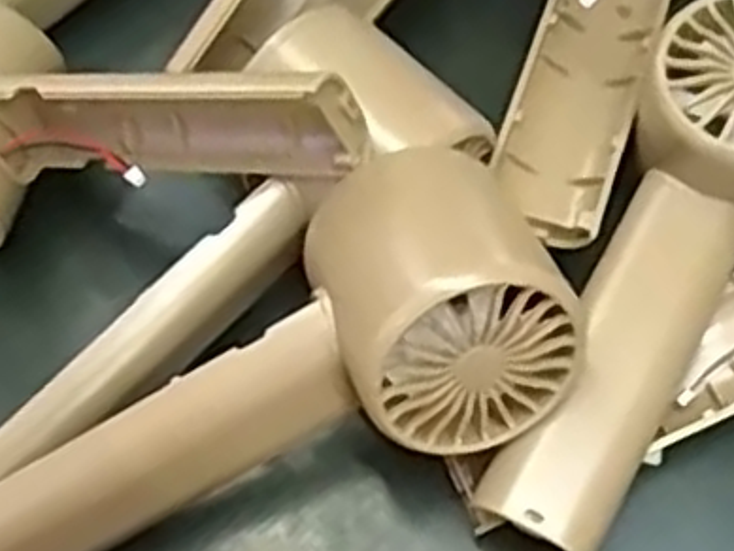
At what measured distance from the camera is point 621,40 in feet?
1.124

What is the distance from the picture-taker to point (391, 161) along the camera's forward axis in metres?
0.286

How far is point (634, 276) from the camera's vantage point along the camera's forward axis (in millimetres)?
299

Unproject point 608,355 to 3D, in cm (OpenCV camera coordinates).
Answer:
(6.2, 2.0, 29.3)

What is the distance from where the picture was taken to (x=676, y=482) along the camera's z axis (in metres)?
0.306

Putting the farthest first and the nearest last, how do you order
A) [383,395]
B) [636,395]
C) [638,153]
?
[638,153] → [636,395] → [383,395]

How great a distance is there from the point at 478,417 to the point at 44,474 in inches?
4.18

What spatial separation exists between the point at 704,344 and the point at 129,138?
165 millimetres

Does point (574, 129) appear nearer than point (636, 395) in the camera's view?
No

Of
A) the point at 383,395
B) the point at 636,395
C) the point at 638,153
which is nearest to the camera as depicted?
the point at 383,395

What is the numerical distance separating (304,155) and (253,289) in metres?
0.040

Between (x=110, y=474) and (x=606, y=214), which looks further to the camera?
(x=606, y=214)

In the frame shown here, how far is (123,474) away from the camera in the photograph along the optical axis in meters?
0.279

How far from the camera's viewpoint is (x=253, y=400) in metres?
0.279

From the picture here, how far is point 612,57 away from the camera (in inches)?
13.46

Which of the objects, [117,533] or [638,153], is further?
[638,153]

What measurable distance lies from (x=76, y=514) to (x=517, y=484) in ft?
0.350

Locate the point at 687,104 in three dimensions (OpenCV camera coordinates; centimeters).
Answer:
(8.2, -4.4, 29.5)

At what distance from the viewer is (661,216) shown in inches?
12.03

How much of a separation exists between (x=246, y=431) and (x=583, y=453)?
0.273ft

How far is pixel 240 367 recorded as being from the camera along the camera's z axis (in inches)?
11.01

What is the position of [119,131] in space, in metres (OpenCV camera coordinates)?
(-0.067, -0.039, 0.321)

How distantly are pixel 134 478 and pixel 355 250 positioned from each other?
7.7 cm
